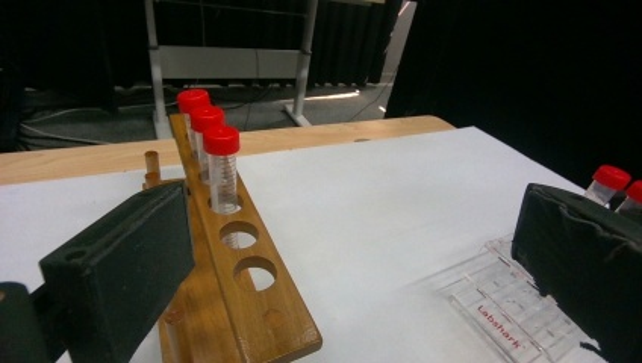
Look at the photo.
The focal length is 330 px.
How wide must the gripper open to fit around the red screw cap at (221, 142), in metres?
0.020 metres
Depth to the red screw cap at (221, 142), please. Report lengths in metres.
0.185 metres
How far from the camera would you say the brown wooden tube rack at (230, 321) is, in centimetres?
15.0 centimetres
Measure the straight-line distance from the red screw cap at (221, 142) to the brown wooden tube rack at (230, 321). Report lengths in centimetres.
9.4 centimetres
